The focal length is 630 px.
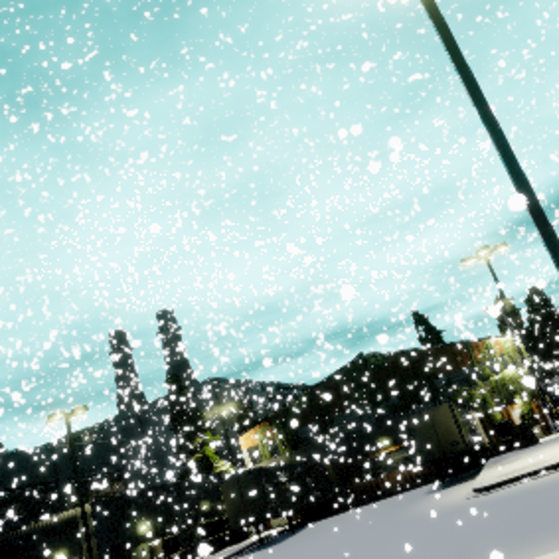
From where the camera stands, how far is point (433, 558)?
17021 millimetres

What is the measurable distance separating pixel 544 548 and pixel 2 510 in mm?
36668

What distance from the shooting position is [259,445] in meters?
55.0

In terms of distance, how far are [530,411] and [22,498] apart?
35.7m

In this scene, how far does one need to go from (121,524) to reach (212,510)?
11.1 meters

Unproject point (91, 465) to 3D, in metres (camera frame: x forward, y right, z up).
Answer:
(50.45, -14.12, -13.61)

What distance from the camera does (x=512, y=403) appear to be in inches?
1911

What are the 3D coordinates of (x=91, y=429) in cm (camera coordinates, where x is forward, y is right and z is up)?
(7791, -2195, -1697)

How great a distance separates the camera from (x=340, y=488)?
51879mm

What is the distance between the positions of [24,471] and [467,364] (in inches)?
1286

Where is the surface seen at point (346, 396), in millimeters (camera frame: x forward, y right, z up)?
(53149, 5652, -9084)

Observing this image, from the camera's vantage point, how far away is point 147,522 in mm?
38779

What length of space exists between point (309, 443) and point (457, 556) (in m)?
38.2

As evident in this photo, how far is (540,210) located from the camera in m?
8.19

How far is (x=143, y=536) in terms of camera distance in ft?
130

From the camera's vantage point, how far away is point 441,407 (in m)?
35.7

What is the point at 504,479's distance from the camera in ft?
86.5
